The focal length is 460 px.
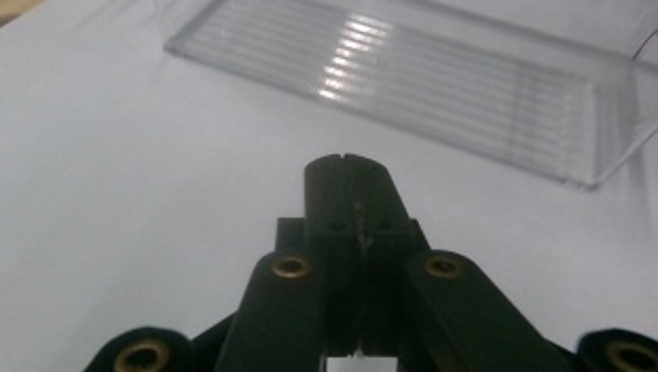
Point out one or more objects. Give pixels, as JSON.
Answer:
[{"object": "clear bin", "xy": [439, 60]}]

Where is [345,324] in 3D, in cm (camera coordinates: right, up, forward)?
(0.3, -2.3, 7.7)

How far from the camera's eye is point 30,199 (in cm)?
19.3

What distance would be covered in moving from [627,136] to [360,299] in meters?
0.188

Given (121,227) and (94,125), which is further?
(94,125)

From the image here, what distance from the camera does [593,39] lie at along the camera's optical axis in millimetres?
258

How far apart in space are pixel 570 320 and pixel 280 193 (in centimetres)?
13.0

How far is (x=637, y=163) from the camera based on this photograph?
25.1 cm

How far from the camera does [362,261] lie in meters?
0.076

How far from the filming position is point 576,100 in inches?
10.56

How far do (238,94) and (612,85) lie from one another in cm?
17.3

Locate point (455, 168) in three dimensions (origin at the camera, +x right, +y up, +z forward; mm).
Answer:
(63, 9, 233)

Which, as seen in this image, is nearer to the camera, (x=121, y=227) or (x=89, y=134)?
(x=121, y=227)

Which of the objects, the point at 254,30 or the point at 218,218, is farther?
the point at 254,30

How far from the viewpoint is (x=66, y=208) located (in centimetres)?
19.3

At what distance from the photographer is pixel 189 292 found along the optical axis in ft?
0.582

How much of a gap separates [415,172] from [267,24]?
0.136 metres

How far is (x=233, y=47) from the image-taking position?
26.8 centimetres
